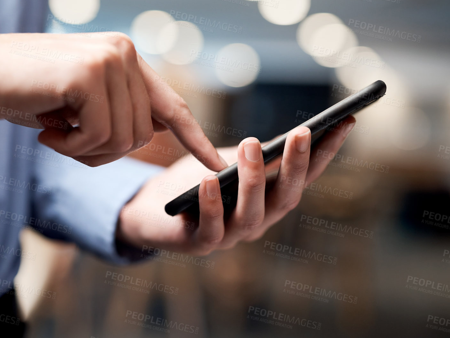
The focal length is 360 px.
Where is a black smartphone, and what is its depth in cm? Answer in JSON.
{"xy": [278, 148], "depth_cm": 20.6}
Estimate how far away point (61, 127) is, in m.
0.18
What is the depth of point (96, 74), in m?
0.15
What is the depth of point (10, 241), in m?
0.31
